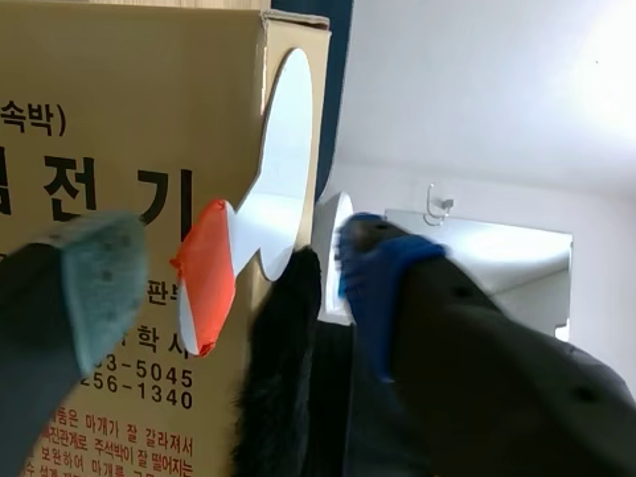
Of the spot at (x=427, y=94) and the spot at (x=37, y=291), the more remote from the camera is the spot at (x=427, y=94).
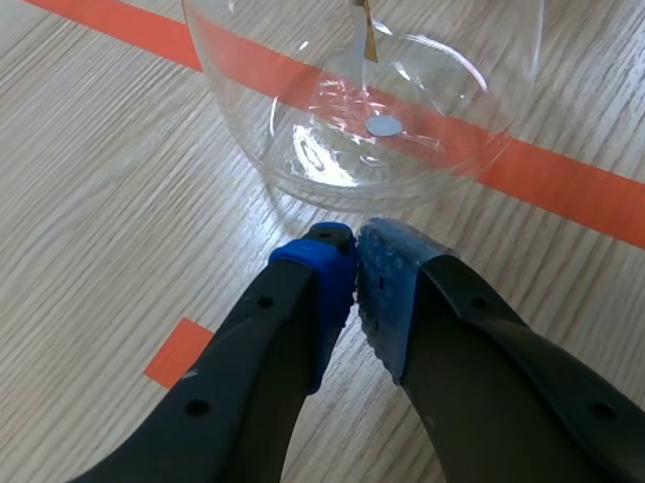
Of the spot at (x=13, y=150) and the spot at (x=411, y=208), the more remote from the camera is the spot at (x=13, y=150).
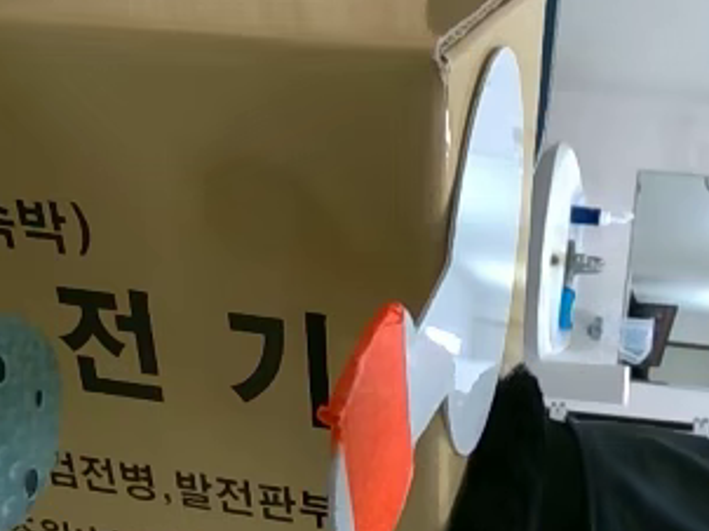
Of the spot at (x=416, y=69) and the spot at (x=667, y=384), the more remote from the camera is the spot at (x=667, y=384).
